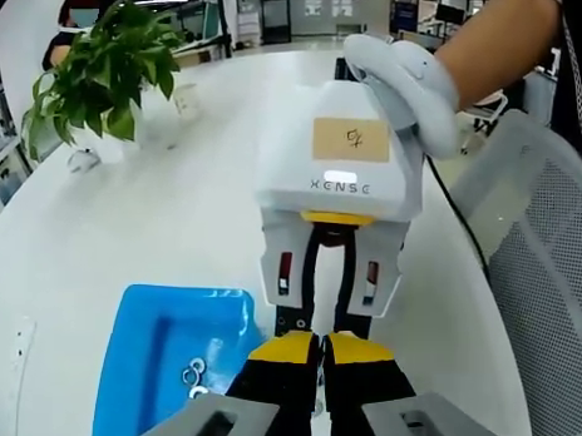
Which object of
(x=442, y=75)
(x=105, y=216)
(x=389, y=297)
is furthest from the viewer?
(x=105, y=216)

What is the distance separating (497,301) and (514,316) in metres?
0.042

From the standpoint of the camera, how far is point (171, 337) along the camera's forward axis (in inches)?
8.44

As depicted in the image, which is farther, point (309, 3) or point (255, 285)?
point (309, 3)

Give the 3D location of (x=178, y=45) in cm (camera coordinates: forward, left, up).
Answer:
(41.0, 23.3, 33.7)

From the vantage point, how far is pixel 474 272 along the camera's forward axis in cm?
23.1

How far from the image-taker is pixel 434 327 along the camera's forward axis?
19.9 centimetres

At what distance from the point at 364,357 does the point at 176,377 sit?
7.41 inches

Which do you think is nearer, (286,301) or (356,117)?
(356,117)

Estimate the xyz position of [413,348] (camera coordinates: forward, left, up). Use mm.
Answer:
(189, -102, -114)

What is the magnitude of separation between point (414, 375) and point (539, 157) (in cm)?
27.6

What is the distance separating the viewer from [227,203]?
1.154 feet

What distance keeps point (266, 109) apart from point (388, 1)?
5.728 metres

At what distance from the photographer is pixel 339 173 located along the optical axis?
0.083m

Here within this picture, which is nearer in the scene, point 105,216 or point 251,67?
point 105,216

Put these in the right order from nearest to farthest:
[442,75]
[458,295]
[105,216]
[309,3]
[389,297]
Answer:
[442,75]
[389,297]
[458,295]
[105,216]
[309,3]

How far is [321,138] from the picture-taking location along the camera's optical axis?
0.085 meters

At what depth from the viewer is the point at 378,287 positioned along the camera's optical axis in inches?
5.69

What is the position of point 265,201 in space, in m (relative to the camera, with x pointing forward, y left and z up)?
(0.094, 0.009, 0.006)

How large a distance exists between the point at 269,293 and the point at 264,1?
254.36 inches

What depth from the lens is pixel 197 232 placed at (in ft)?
1.041

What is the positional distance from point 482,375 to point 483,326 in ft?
0.167

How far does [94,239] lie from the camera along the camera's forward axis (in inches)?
12.74
